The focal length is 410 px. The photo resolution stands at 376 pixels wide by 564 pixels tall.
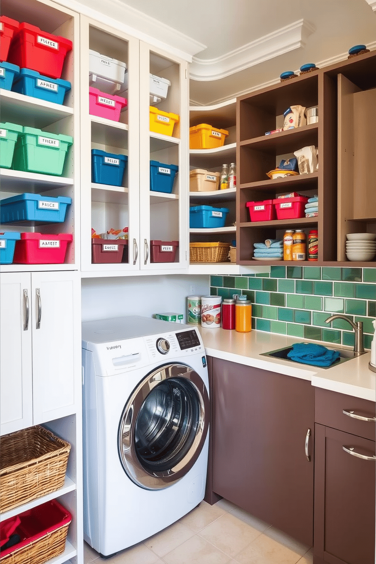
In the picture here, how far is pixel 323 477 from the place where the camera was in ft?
6.07

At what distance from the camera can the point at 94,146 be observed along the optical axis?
2.43 m

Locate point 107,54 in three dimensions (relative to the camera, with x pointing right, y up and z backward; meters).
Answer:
(-0.44, 1.26, -2.27)

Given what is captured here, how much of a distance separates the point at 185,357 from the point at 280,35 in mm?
1811

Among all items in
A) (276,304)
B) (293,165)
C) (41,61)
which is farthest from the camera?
(276,304)

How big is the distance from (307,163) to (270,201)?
293 mm

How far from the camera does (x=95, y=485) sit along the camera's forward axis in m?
1.97

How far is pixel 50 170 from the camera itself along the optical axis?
6.15ft

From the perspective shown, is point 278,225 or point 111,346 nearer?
point 111,346

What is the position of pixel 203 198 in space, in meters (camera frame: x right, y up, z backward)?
(0.11, 0.59, -2.90)

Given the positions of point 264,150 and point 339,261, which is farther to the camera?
point 264,150

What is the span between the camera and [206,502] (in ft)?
8.14

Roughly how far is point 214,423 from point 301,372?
72 centimetres

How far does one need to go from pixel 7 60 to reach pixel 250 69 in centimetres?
139

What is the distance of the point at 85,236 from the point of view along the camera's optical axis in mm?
2002

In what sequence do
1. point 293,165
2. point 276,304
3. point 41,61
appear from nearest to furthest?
1. point 41,61
2. point 293,165
3. point 276,304

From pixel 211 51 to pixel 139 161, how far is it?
2.77 feet

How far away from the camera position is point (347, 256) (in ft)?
6.97

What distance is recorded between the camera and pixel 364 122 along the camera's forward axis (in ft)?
7.05

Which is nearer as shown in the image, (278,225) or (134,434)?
(134,434)

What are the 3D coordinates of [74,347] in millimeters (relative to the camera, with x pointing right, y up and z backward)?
(-513, -295, -1855)

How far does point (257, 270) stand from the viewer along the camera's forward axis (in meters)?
2.71

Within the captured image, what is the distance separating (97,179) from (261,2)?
1147 mm
